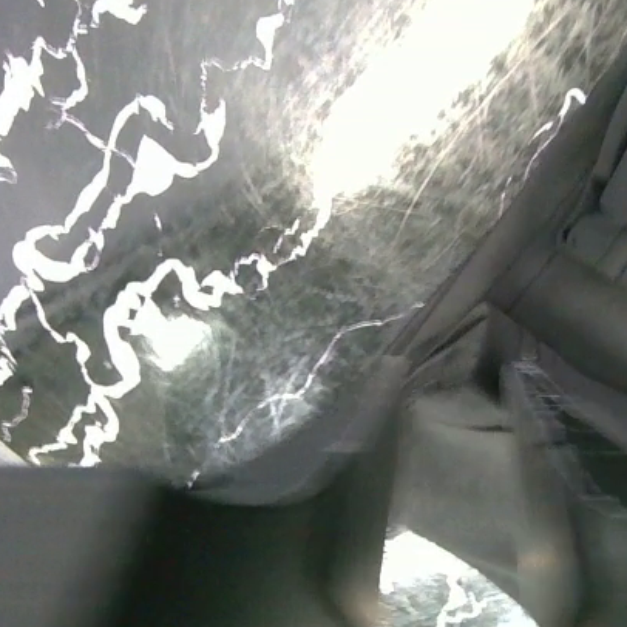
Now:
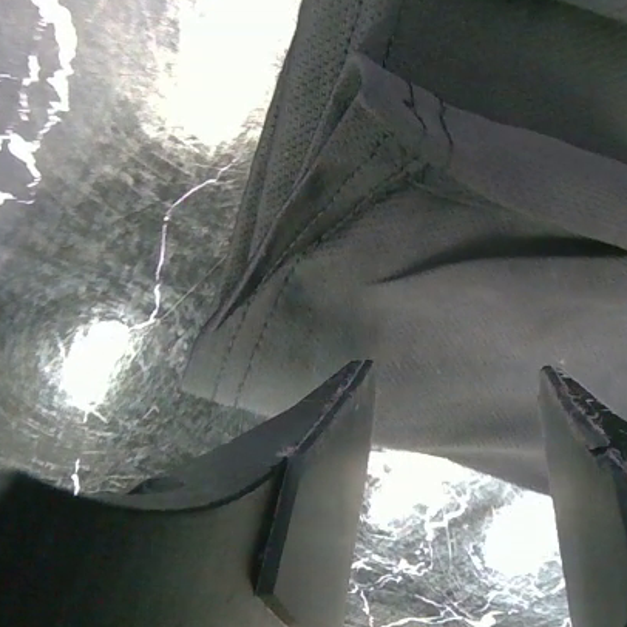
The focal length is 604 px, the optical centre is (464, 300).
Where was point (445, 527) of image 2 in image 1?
[456, 623]
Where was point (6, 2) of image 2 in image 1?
[298, 190]
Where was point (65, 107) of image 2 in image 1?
[303, 253]
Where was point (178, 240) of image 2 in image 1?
[339, 352]
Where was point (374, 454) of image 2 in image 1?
[420, 545]
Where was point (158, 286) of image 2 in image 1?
[312, 376]
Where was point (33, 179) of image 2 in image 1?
[263, 286]
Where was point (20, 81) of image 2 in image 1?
[284, 231]
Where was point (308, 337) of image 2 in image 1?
[405, 446]
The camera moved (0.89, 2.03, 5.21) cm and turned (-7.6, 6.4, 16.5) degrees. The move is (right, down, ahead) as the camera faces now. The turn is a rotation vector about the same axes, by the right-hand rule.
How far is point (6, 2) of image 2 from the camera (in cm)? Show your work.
Same point in image 1: (298, 190)
Lens distortion: small
Corrected for the turn = (298, 190) rotated by (7.6, -6.4, -16.5) degrees = (179, 166)
Parallax in x = 179 - 6 = 173 px
Pixels from centre = 179 - 464 = -285 px
Depth = (focal length * move right - pixels from centre * move ahead) / parallax = (604 * 0.89 - (-285) * 5.21) / 173 = (537.56 - (-1484.85)) / 173 = 2022.41 / 173 = 11.7 cm
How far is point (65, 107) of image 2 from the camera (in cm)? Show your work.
Same point in image 1: (303, 253)
Lens distortion: small
Corrected for the turn = (303, 253) rotated by (7.6, -6.4, -16.5) degrees = (207, 229)
Parallax in x = 207 - 65 = 142 px
Pixels from centre = 207 - 464 = -257 px
Depth = (focal length * move right - pixels from centre * move ahead) / parallax = (604 * 0.89 - (-257) * 5.21) / 142 = (537.56 - (-1338.97)) / 142 = 1876.53 / 142 = 13.2 cm
